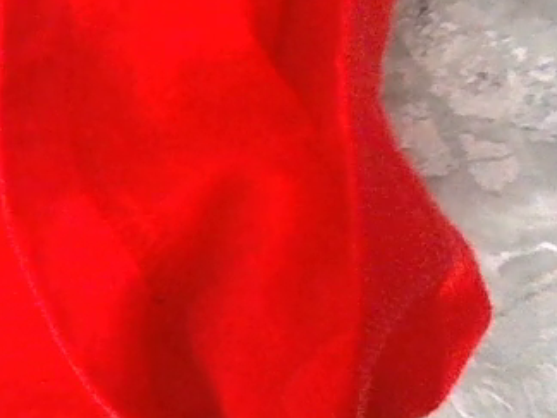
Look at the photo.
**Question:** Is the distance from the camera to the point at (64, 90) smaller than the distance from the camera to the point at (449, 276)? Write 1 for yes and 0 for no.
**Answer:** 0

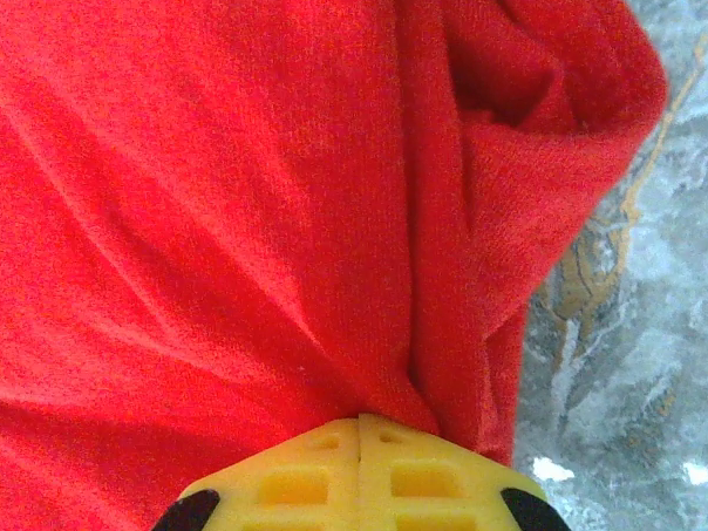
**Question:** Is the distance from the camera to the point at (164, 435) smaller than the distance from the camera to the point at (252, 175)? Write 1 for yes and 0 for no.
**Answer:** 0

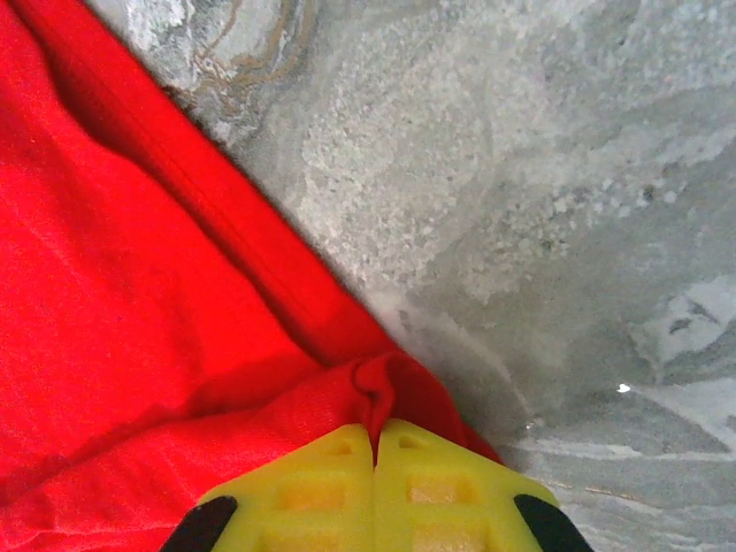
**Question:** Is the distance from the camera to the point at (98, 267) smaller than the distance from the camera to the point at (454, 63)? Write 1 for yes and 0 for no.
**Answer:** 0

